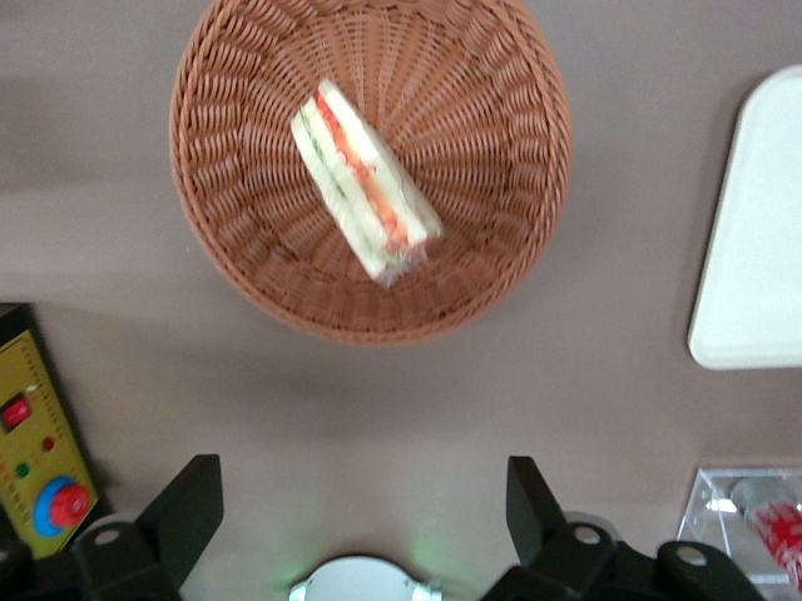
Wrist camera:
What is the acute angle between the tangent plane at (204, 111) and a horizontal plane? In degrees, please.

62°

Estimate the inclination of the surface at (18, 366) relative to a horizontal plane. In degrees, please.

88°

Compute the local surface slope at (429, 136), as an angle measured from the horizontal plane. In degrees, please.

4°

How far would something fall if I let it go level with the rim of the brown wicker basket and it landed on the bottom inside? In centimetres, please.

4cm

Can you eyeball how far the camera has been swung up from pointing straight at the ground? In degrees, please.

26°

